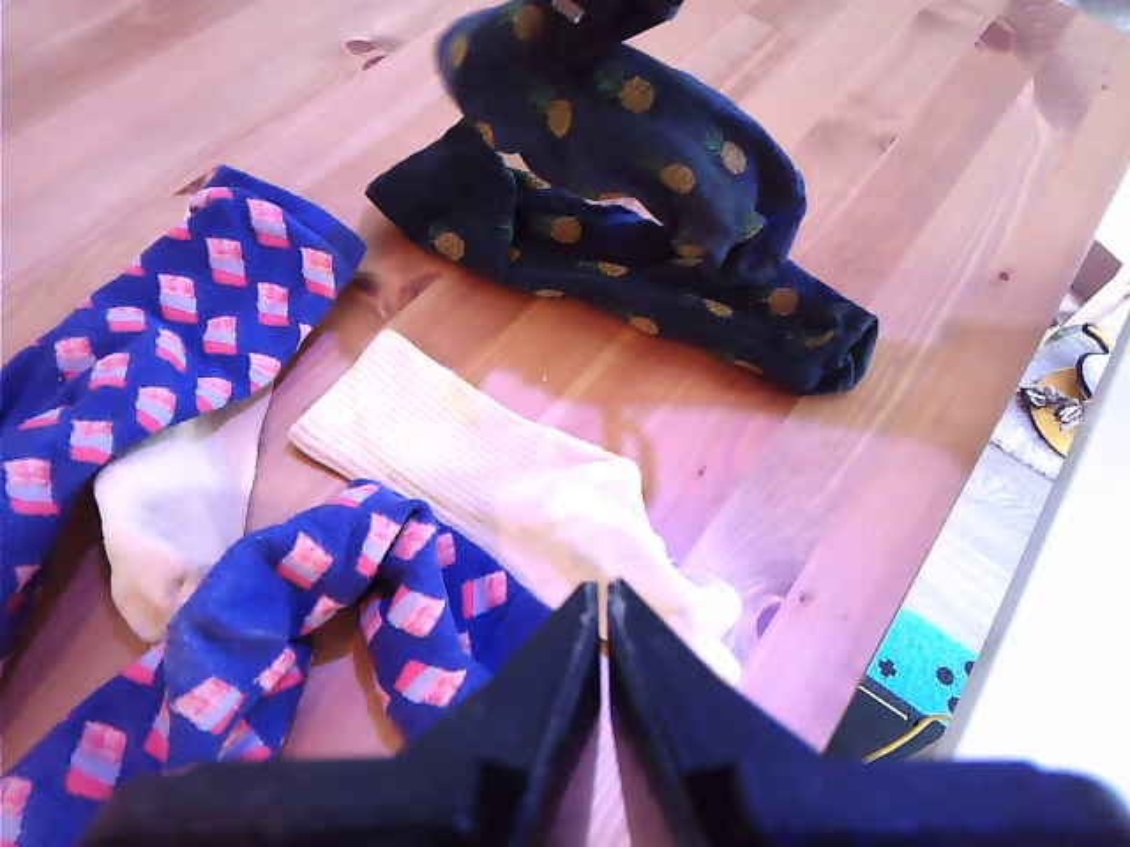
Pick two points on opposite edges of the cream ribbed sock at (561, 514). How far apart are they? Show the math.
Real size ≈ 20.4 cm
Endpoints: (341, 378), (734, 622)
Size in pixels = √((734 - 341)² + (622 - 378)²) = 463 px
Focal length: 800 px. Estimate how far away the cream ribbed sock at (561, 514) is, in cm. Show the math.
Depth = focal length · real size / size in pixels = 800 · 20.4 / 463 = 35.2 cm
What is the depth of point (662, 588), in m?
0.297
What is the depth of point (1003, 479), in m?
1.254
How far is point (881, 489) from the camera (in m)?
0.381
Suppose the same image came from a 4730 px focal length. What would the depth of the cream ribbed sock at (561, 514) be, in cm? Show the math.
Depth = focal length · real size / size in pixels = 4730 · 20.4 / 463 = 208.4 cm
